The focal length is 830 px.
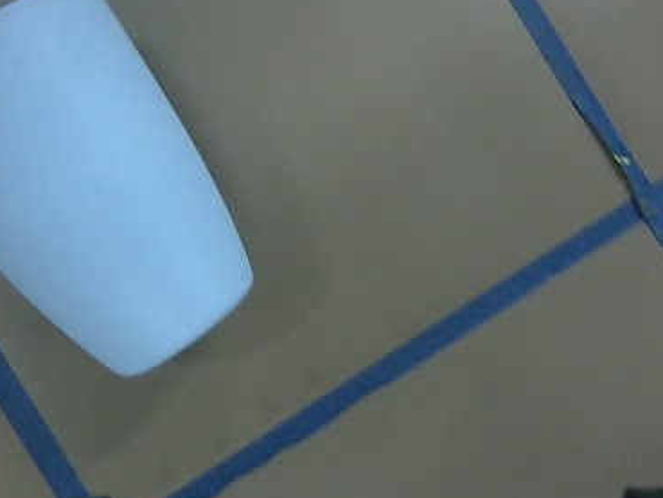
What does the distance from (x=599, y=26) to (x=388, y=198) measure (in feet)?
0.369

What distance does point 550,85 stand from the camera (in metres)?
0.330

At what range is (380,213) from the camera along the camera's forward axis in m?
0.315

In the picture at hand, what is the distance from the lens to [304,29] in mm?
312

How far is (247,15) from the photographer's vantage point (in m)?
0.308

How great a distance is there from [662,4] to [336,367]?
19.8 cm

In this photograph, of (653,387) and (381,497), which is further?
(653,387)

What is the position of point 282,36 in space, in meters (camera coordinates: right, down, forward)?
(-0.018, -0.080, 0.310)

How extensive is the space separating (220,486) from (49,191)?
12.7cm

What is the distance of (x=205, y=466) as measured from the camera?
298 mm

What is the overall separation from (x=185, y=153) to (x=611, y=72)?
181 millimetres

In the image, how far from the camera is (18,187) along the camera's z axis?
0.229 meters

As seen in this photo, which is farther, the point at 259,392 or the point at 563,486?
the point at 563,486

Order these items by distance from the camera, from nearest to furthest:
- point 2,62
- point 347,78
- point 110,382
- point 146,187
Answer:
point 2,62, point 146,187, point 110,382, point 347,78

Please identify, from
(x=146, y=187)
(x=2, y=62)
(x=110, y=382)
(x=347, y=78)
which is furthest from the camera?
(x=347, y=78)

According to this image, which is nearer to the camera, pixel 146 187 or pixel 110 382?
pixel 146 187

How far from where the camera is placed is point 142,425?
294mm

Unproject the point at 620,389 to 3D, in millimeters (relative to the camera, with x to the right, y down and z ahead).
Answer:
(112, 54, 330)

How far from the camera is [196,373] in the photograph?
0.299m

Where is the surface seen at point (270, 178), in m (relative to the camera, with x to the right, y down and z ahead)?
(-0.023, -0.026, 0.307)

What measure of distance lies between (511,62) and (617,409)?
5.54 inches

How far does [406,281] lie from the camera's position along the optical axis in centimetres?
31.5

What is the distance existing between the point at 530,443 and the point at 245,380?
4.39 inches
